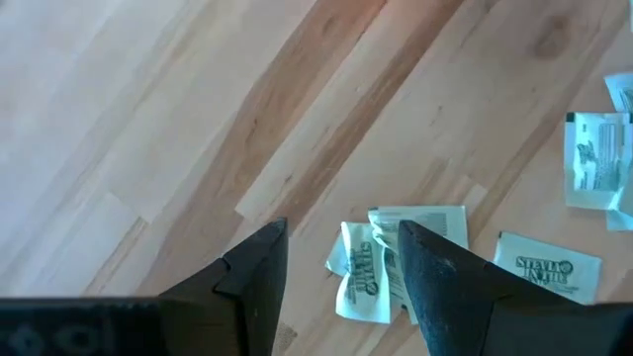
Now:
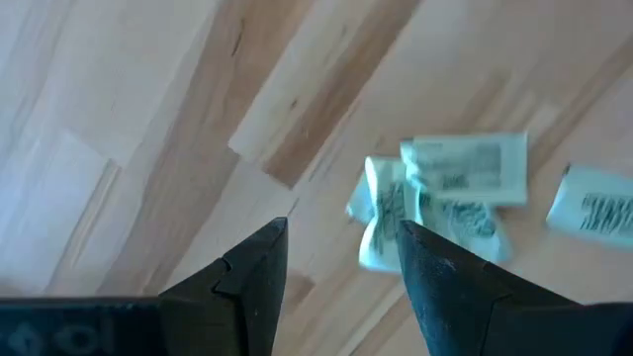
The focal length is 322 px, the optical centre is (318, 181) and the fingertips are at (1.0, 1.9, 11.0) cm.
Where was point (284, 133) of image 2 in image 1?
[279, 200]
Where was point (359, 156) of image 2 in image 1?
[336, 222]
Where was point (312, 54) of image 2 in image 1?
[304, 144]
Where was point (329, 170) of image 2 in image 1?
[313, 231]
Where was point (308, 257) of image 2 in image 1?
[292, 309]
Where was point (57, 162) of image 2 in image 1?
[97, 217]
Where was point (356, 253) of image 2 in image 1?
[334, 303]
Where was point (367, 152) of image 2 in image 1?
[342, 218]
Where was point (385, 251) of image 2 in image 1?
[357, 301]
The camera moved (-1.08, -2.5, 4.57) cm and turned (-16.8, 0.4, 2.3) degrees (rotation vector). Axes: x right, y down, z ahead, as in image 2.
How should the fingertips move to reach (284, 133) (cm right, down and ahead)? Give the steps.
Match in image 1: (279, 200)
Lens distortion: small
Without the rotation = (279, 200) rotated by (16.8, -0.4, -2.3) degrees = (275, 106)
Parallax in y = 106 - 133 = -27 px
Pixels from centre = 106 - 181 = -75 px
Depth = (focal length * move down - pixels from centre * move ahead) / parallax = (322 * (-2.5) - (-75) * 4.57) / (-27) = (-805 - (-342.75)) / (-27) = -462.25 / (-27) = 17.1 cm
Right of the camera = (x - centre x) * depth / focal length = (284 - 318) * 17.1 / 322 = -1.8 cm
Down from the camera = (y - centre y) * depth / focal length = (133 - 181) * 17.1 / 322 = -2.5 cm
From the fingertips = (right, down, depth) - fingertips = (-1.8, -2.5, 17.1) - (1.0, 1.9, 11.0) = (-2.8, -4.4, 6.1) cm
Would closing now pinch that exact spot? no
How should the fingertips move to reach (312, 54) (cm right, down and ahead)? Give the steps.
Match in image 1: (304, 144)
Lens distortion: small
Without the rotation = (304, 144) rotated by (16.8, -0.4, -2.3) degrees = (297, 43)
Parallax in x = 297 - 312 = -15 px
Pixels from centre = 297 - 318 = -21 px
Depth = (focal length * move right - pixels from centre * move ahead) / parallax = (322 * (-1.08) - (-21) * 4.57) / (-15) = (-347.76 - (-95.97)) / (-15) = -251.79 / (-15) = 16.8 cm
Right of the camera = (x - centre x) * depth / focal length = (312 - 318) * 16.8 / 322 = -0.3 cm
Down from the camera = (y - centre y) * depth / focal length = (54 - 181) * 16.8 / 322 = -6.6 cm
From the fingertips = (right, down, depth) - fingertips = (-0.3, -6.6, 16.8) - (1.0, 1.9, 11.0) = (-1.3, -8.5, 5.8) cm
Would closing now pinch that exact spot? no
